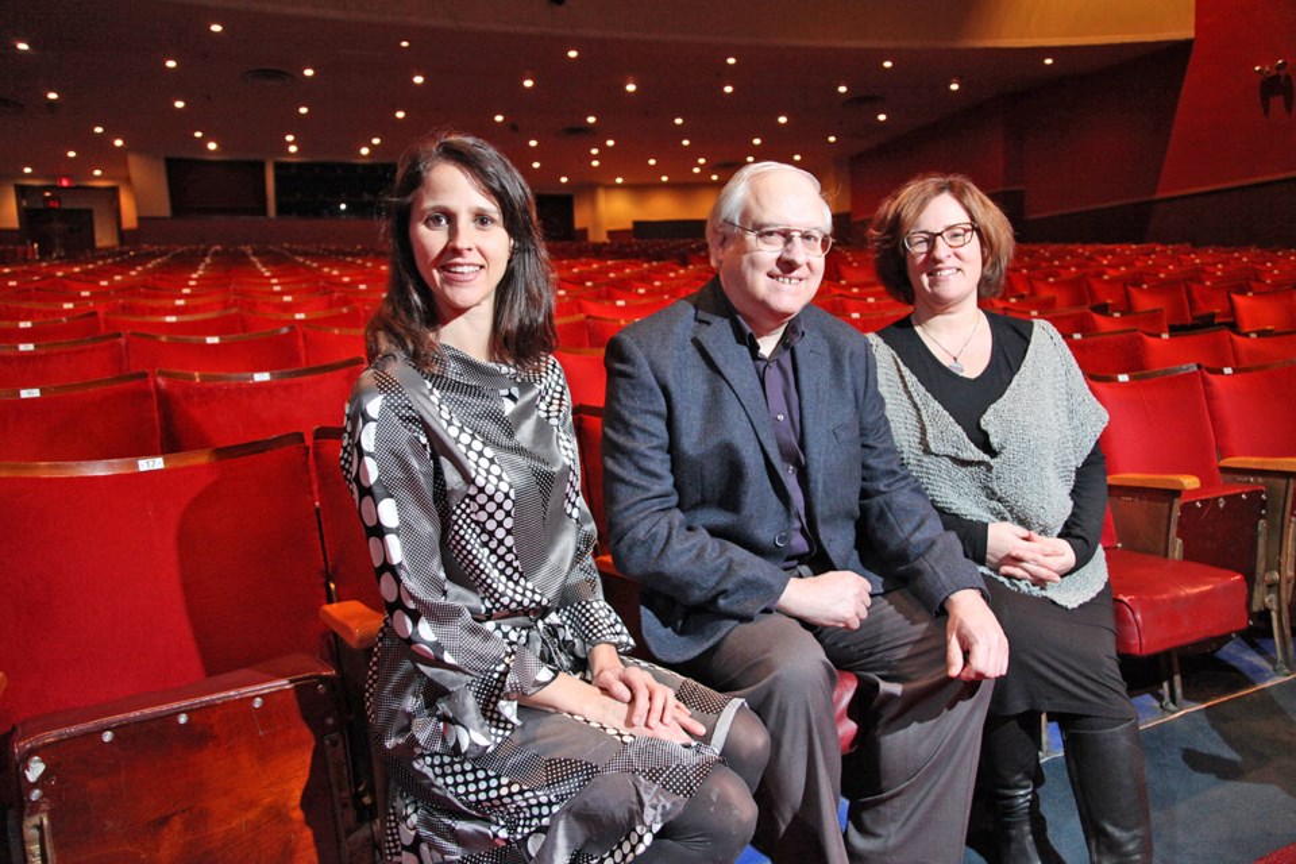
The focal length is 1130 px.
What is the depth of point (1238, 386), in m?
2.542
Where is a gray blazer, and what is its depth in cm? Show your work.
Pixel: (737, 482)
Edges: (608, 393), (983, 587)
Size in pixels = √((983 - 608)² + (587 - 393)²) = 422 px
True size ≈ 59.7 cm
Depth = focal length × true size / size in pixels = 1130 × 59.7 / 422 = 159.9 cm
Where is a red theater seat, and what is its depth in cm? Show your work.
Pixel: (1181, 483)
Edges: (1117, 378), (1289, 662)
Size in pixels = √((1289 - 1117)² + (662 - 378)²) = 332 px
True size ≈ 65.0 cm
Depth = focal length × true size / size in pixels = 1130 × 65.0 / 332 = 221.2 cm
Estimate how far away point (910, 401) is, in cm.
181.3
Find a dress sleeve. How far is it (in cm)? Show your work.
Pixel: (419, 564)
Edges: (357, 389), (494, 735)
Size in pixels = √((494 - 357)² + (735 - 389)²) = 372 px
True size ≈ 42.5 cm
Depth = focal length × true size / size in pixels = 1130 × 42.5 / 372 = 129.1 cm
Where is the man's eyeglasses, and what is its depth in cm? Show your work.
Pixel: (786, 239)
Edges: (728, 223), (832, 245)
Size in pixels = √((832 - 728)² + (245 - 223)²) = 106 px
True size ≈ 15.0 cm
Depth = focal length × true size / size in pixels = 1130 × 15.0 / 106 = 159.9 cm
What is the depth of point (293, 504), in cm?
165.1
